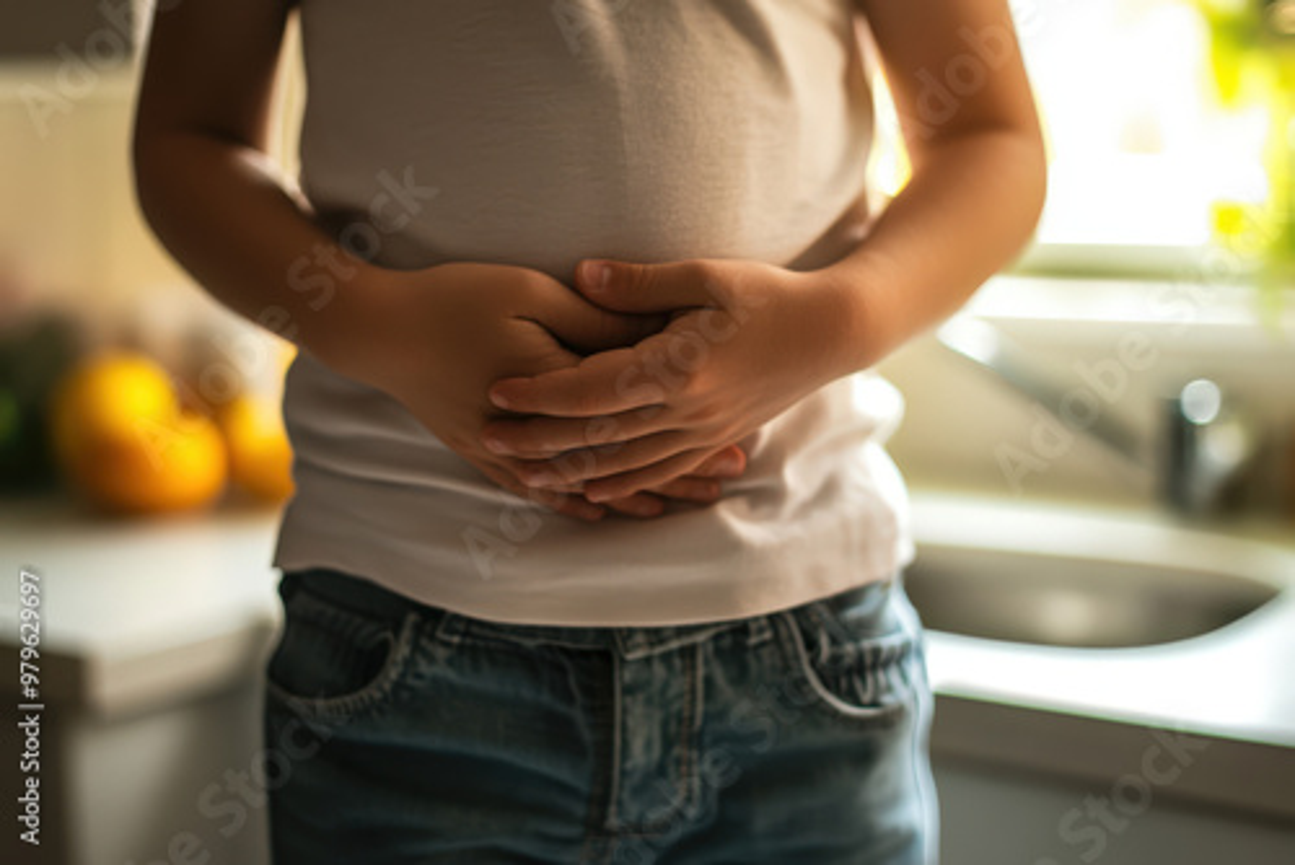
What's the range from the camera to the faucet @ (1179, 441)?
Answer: About 5.1 ft.
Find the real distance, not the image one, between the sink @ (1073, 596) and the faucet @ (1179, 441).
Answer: About 0.4 ft.
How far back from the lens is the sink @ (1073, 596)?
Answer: About 5.0 ft.
